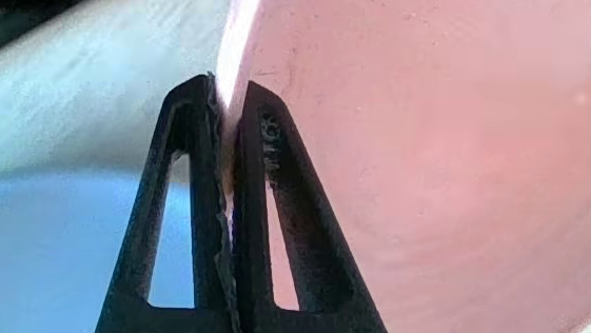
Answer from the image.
1. how far past point [401, 254] is point [81, 282], depth-wise
Reply in plain English.
Point [81, 282] is farther by 6.3 centimetres.
2. How far away from the viewer does point [79, 139] sit? Reply in plain English.
21.9 centimetres from the camera.
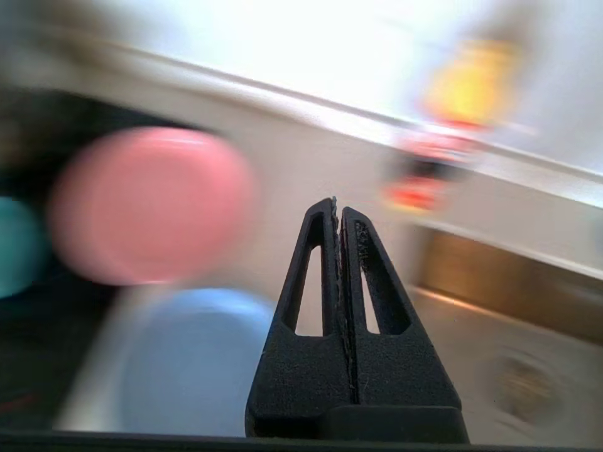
3. How far away from the viewer does point [254, 328] sit? Reply in plain English.
45.6 centimetres from the camera.
